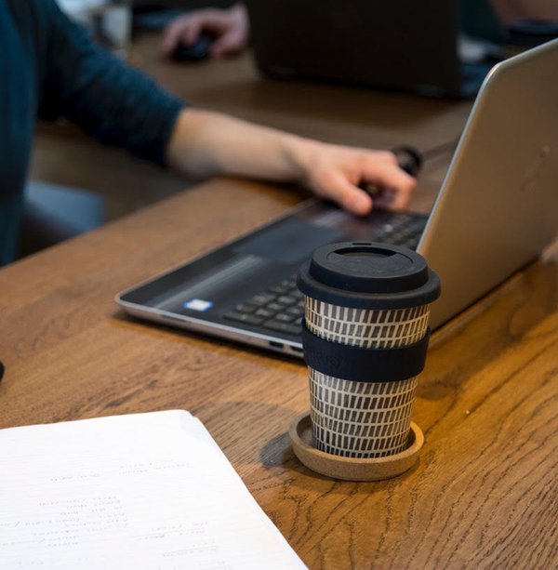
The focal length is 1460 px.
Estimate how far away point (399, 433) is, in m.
1.028
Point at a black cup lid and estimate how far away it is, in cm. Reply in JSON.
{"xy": [367, 275], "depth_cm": 96.7}
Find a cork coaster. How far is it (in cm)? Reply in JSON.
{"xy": [352, 463], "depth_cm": 102.2}
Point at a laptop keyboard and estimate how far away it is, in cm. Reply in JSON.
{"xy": [292, 301], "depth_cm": 126.7}
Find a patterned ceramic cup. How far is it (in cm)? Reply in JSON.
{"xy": [365, 343], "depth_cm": 97.8}
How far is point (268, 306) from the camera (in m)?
1.259
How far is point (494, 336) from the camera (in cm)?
126.8
